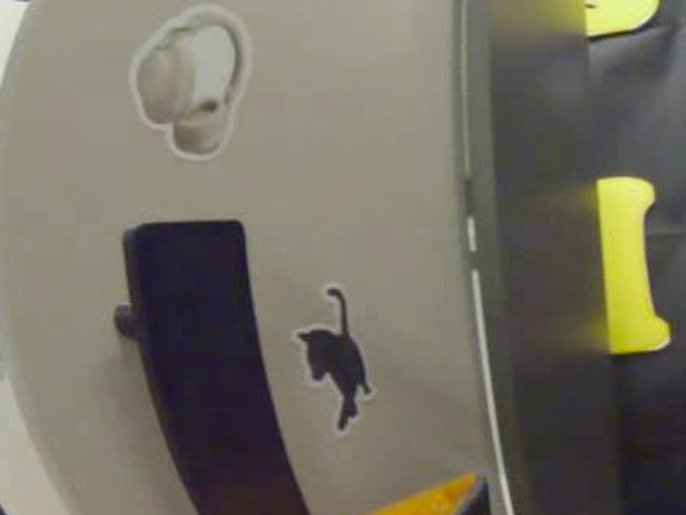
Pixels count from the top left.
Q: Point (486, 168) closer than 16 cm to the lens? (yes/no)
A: No.
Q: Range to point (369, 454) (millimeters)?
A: 211 mm.
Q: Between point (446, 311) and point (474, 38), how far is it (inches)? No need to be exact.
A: 7 in.
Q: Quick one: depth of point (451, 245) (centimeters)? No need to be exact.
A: 28 cm.
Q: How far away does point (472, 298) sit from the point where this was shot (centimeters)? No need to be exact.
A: 29 cm.
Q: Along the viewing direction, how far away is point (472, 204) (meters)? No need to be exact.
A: 0.29 m.
